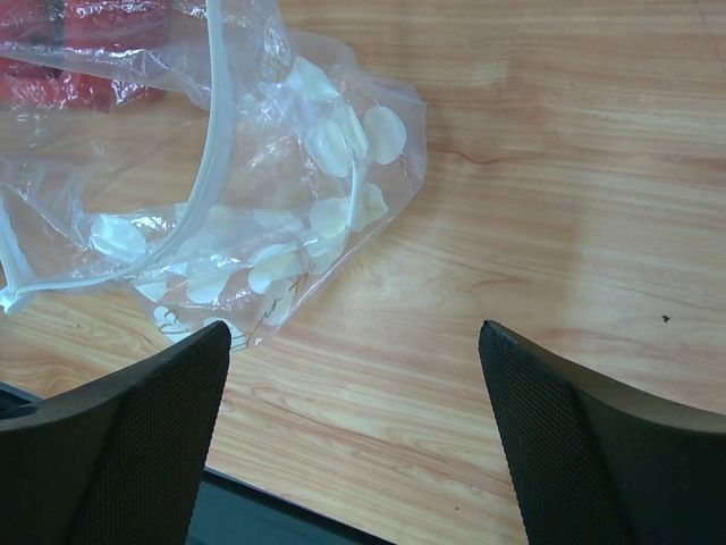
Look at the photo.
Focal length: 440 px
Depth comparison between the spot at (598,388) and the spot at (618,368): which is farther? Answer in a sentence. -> Between the spot at (598,388) and the spot at (618,368), the greater distance from the camera belongs to the spot at (618,368).
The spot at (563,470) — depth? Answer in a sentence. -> From where the picture was taken, the spot at (563,470) is about 90 millimetres away.
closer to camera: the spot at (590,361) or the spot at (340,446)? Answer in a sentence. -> Out of the spot at (590,361) and the spot at (340,446), closest to the camera is the spot at (590,361).
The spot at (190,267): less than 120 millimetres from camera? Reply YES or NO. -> NO.
